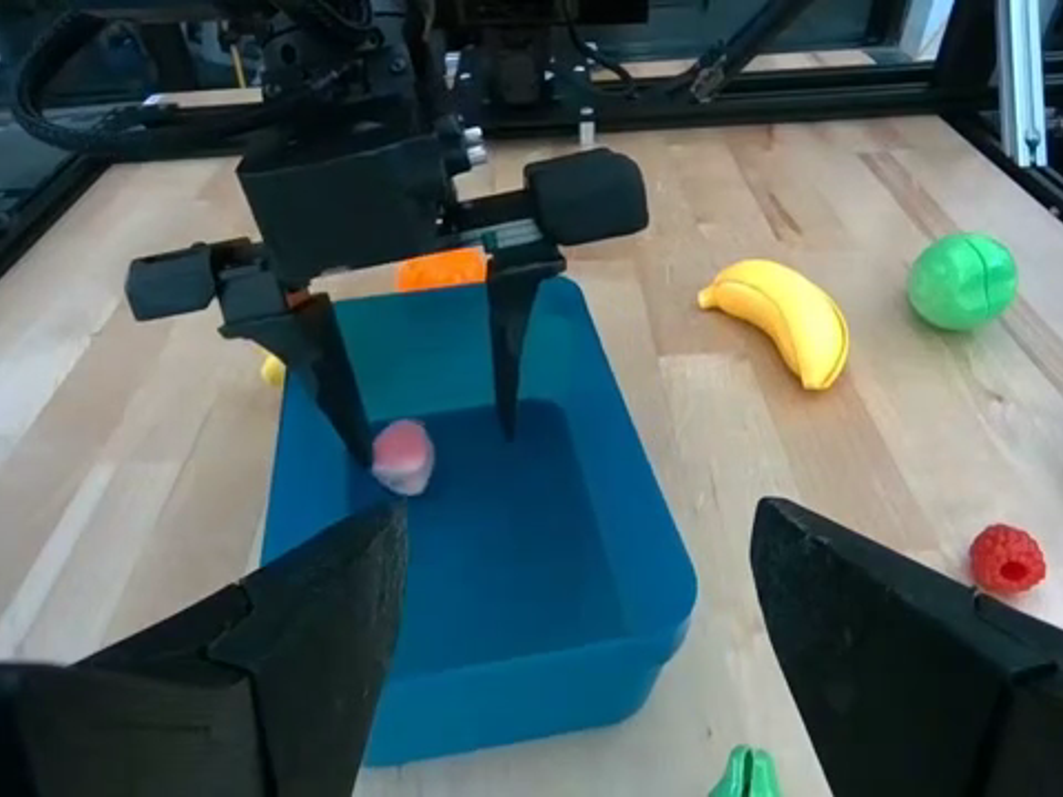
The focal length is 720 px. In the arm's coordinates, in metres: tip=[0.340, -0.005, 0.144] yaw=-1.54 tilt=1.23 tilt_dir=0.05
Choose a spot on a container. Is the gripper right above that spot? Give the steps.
Container: pixel (550, 578)
Spot straight below the gripper: below the picture
Gap right in the picture ~ -0.008 m
Gap up in the picture ~ 0.102 m
Picture right, in the arm's axes = (cos(yaw), sin(yaw)) = (cos(-1.54), sin(-1.54)) = (0.031, -1.000)
Picture up, in the arm's axes = (-sin(yaw), cos(yaw)) = (1.000, 0.031)
Move = gap right * picture right + gap up * picture up = -0.008 * (0.031, -1.000) + 0.102 * (1.000, 0.031) = (0.102, 0.011) m
New position = tip + move = (0.340, -0.005) + (0.102, 0.011) = (0.442, 0.006) m
Distance to move = sqrt(0.102**2 + 0.011**2) = 0.103 m
Lined up (within 0.02 m)? 0.103 >= 0.02, so no
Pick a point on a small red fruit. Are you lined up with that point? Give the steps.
Small red fruit: pixel (1008, 561)
Spot straight below the gripper: below the picture
Gap right in the picture ~ 0.158 m
Gap up in the picture ~ 0.092 m
Picture right, in the arm's axes = (cos(yaw), sin(yaw)) = (cos(-1.54), sin(-1.54)) = (0.031, -1.000)
Picture up, in the arm's axes = (-sin(yaw), cos(yaw)) = (1.000, 0.031)
Move = gap right * picture right + gap up * picture up = 0.158 * (0.031, -1.000) + 0.092 * (1.000, 0.031) = (0.097, -0.155) m
New position = tip + move = (0.340, -0.005) + (0.097, -0.155) = (0.437, -0.160) m
Distance to move = sqrt(0.097**2 + (-0.155)**2) = 0.183 m
Lined up (within 0.02 m)? 0.183 >= 0.02, so no
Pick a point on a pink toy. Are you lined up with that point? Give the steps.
Pink toy: pixel (404, 450)
Spot straight below the gripper: below the picture
Gap right in the picture ~ -0.067 m
Gap up in the picture ~ 0.151 m
Picture right, in the arm's axes = (cos(yaw), sin(yaw)) = (cos(-1.54), sin(-1.54)) = (0.031, -1.000)
Picture up, in the arm's axes = (-sin(yaw), cos(yaw)) = (1.000, 0.031)
Move = gap right * picture right + gap up * picture up = -0.067 * (0.031, -1.000) + 0.151 * (1.000, 0.031) = (0.149, 0.072) m
New position = tip + move = (0.340, -0.005) + (0.149, 0.072) = (0.489, 0.067) m
Distance to move = sqrt(0.149**2 + 0.072**2) = 0.165 m
Lined up (within 0.02 m)? 0.165 >= 0.02, so no
